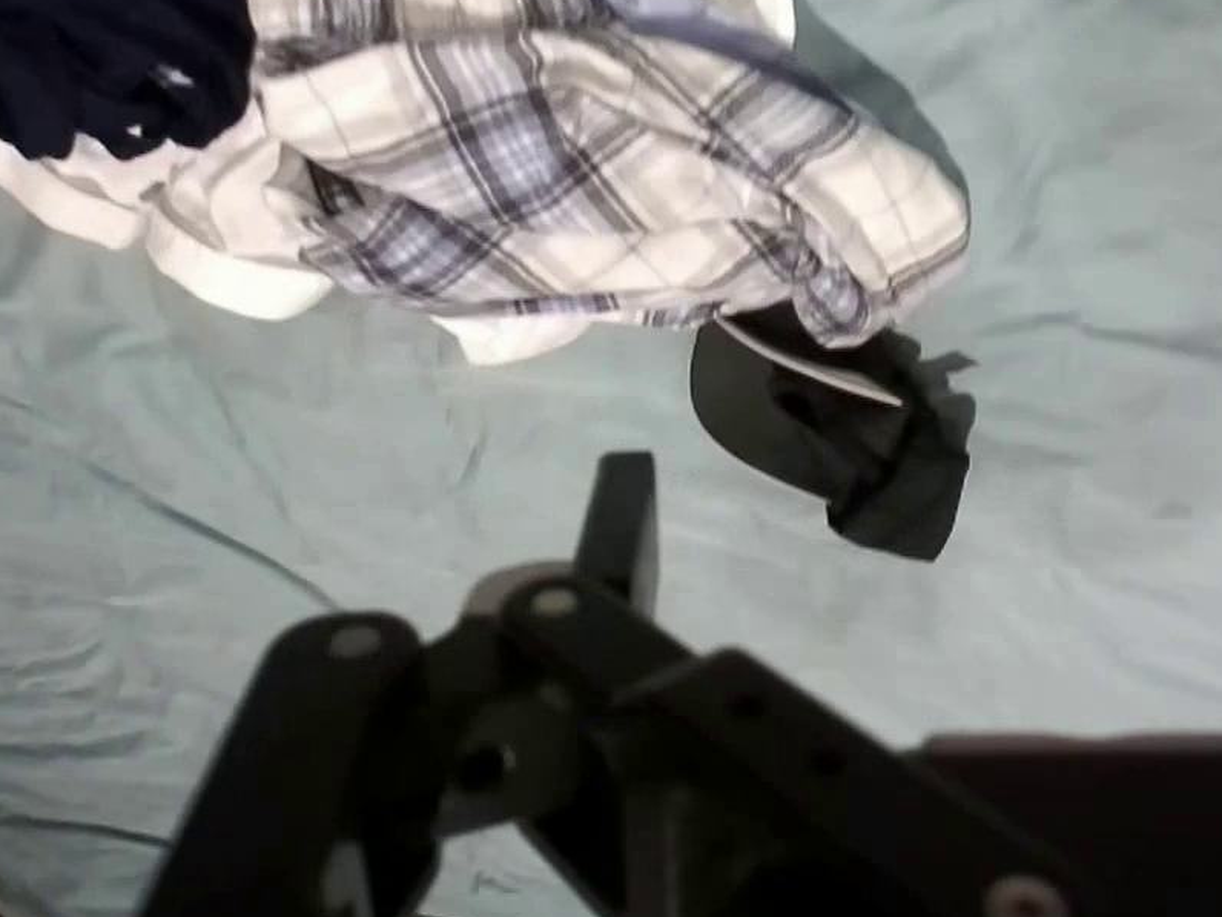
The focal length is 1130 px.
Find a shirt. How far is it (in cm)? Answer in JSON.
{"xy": [568, 171], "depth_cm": 55.4}
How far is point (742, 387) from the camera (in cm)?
76.5
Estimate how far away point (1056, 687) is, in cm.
93.1
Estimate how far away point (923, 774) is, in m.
0.082
